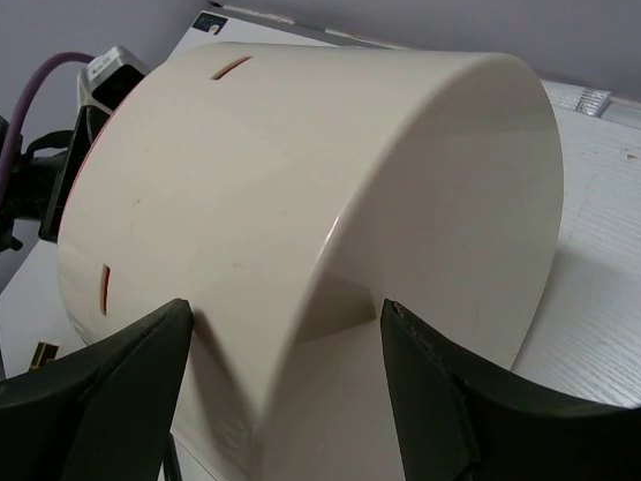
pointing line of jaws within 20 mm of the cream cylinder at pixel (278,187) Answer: No
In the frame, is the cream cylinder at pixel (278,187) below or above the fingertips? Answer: Above.
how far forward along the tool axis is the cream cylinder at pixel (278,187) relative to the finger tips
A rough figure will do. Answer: 1 in.
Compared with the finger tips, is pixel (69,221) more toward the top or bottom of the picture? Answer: Top.
